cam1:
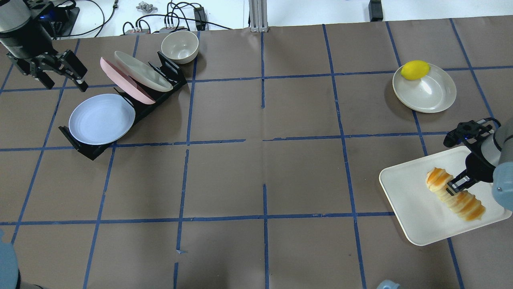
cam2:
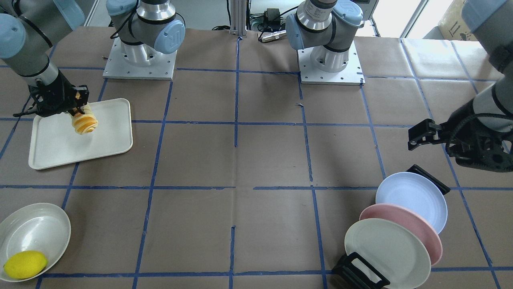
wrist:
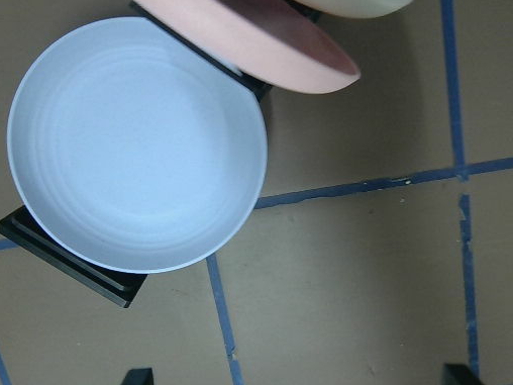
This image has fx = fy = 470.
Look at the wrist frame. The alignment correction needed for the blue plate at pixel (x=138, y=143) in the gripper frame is 116 mm to the left and 87 mm up.
